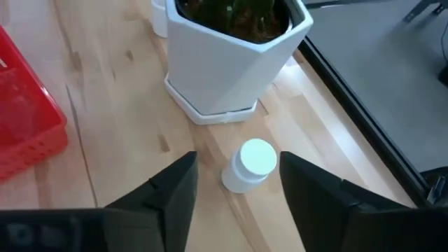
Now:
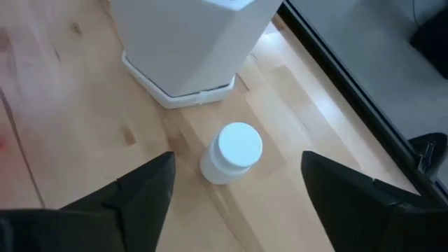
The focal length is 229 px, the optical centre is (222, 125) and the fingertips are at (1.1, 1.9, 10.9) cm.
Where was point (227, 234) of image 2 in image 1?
[241, 238]
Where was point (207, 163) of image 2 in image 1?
[228, 173]
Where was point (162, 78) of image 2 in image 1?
[196, 98]
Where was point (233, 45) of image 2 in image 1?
[257, 76]
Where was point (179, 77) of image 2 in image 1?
[211, 99]
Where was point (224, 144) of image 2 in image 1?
[244, 155]
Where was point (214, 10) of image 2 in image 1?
[242, 50]
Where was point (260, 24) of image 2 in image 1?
[281, 61]
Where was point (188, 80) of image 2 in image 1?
[217, 102]
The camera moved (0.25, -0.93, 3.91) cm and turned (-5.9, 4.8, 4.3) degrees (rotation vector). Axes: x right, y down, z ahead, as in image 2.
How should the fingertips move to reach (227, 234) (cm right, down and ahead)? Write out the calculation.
Same point in image 1: (241, 238)
Lens distortion: small
Without the rotation = (241, 238) rotated by (5.9, -4.8, -4.3) degrees = (229, 209)
Parallax in y = 209 - 234 = -25 px
Pixels from centre = 209 - 125 = 84 px
Depth = (focal length * move down - pixels from centre * move ahead) / parallax = (229 * (-0.93) - 84 * 3.91) / (-25) = (-212.97 - 328.44) / (-25) = -541.41 / (-25) = 21.7 cm
Right of the camera = (x - centre x) * depth / focal length = (227 - 222) * 21.7 / 229 = 0.5 cm
Down from the camera = (y - centre y) * depth / focal length = (234 - 125) * 21.7 / 229 = 10.3 cm
From the fingertips = (right, down, depth) - fingertips = (0.5, 10.3, 21.7) - (1.1, 1.9, 10.9) = (-0.6, 8.4, 10.8) cm
Is that point where the fingertips would close? no
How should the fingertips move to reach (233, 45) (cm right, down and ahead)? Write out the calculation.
Same point in image 1: (257, 76)
Lens distortion: small
Without the rotation = (257, 76) rotated by (5.9, -4.8, -4.3) degrees = (234, 49)
Parallax in y = 49 - 45 = 4 px, too small to triangulate
Depth ~ 17.3 cm
Right of the camera = (x - centre x) * depth / focal length = (233 - 222) * 17.3 / 229 = 0.8 cm
Down from the camera = (y - centre y) * depth / focal length = (45 - 125) * 17.3 / 229 = -6.0 cm
From the fingertips = (right, down, depth) - fingertips = (0.8, -6.0, 17.3) - (1.1, 1.9, 10.9) = (-0.3, -7.9, 6.4) cm
Is that point where the fingertips would close? no
